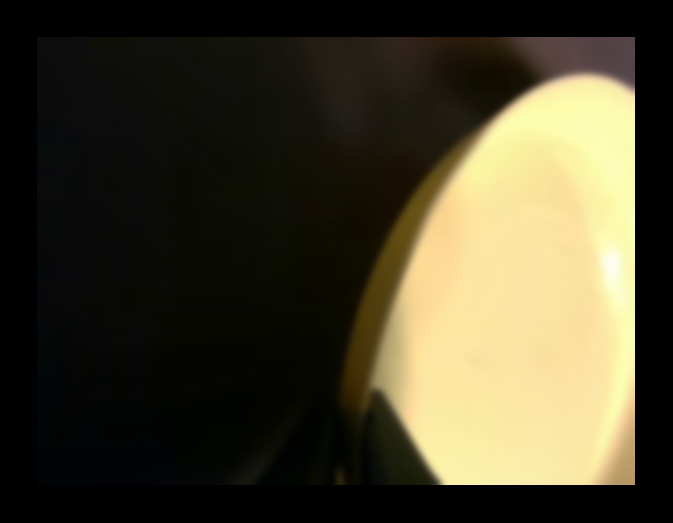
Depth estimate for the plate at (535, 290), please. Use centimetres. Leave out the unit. 14.9
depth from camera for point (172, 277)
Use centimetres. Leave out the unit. 8.6
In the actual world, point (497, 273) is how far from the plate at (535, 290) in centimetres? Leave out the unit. 2.4
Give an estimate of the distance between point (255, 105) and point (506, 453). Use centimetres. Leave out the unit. 13.7
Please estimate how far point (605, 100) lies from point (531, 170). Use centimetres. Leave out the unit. 3.8
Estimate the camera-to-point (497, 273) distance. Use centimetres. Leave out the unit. 13.6
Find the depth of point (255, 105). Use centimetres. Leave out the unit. 9.6
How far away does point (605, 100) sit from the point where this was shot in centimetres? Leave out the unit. 14.6
